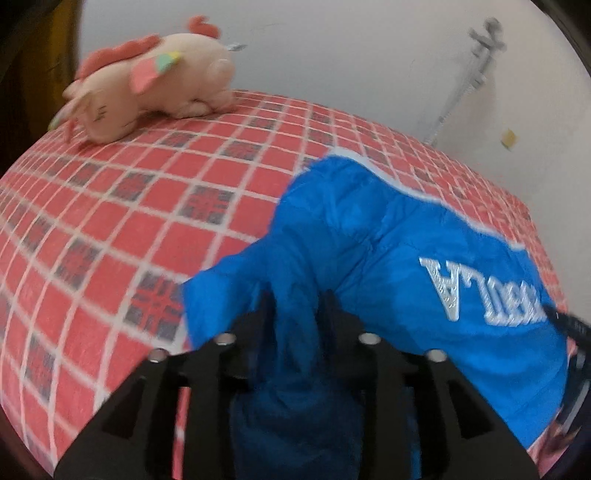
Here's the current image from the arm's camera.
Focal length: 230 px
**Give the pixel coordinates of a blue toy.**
No blue toy in this image

**Give me the depth of the red checked bed at (148, 207).**
~174mm

**Along the viewing direction, how far away is the pink plush toy?**
~205mm

